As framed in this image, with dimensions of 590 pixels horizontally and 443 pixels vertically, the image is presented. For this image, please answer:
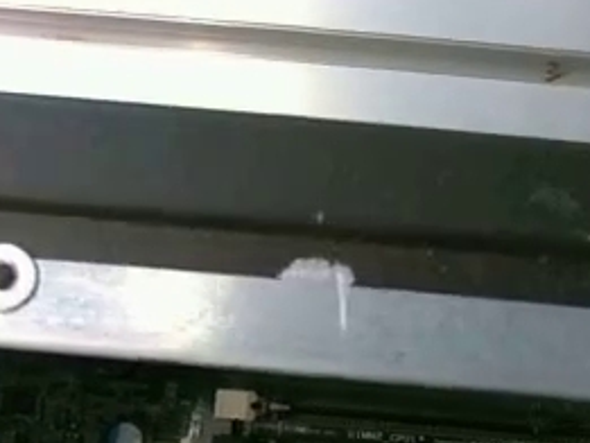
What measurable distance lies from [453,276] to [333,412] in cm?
14.9

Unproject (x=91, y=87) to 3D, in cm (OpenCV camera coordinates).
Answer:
(-5.4, -3.5, 25.6)

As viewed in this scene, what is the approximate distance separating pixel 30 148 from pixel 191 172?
0.039 ft

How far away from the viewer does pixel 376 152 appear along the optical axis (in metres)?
0.066

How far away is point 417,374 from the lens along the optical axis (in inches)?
2.52

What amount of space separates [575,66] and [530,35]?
0.015 meters

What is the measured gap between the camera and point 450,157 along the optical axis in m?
0.065

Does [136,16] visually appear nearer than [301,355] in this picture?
No

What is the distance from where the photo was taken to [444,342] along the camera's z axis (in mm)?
64

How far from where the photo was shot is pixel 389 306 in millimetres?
65

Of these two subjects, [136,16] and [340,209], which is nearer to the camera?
[340,209]

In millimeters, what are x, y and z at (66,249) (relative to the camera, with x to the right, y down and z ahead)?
(-17, 2, 69)

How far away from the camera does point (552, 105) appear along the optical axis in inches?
9.59

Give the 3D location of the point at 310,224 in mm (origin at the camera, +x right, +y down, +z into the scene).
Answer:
(1, 0, 66)

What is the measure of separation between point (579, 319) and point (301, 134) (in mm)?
24

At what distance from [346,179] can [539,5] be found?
199 mm

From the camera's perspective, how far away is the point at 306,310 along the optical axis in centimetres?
6.5

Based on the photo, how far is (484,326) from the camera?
64 mm

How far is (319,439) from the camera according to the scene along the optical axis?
0.207 metres

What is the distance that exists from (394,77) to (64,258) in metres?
0.189
